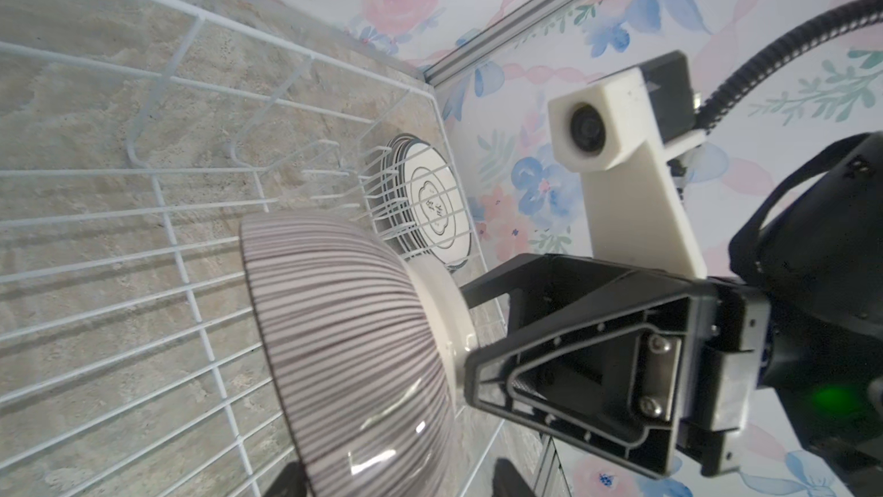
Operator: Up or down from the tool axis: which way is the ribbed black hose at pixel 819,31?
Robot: It's up in the gripper's frame.
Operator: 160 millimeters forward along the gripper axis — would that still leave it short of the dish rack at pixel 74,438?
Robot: No.
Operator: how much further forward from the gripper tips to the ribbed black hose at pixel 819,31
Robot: Approx. 11 centimeters.
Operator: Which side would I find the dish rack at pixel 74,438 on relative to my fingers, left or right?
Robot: Confirmed: left.
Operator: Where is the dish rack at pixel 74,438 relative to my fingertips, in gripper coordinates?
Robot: Move the gripper 17 centimeters to the left, 9 centimeters down and 9 centimeters forward.
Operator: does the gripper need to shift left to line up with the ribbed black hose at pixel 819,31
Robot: No.
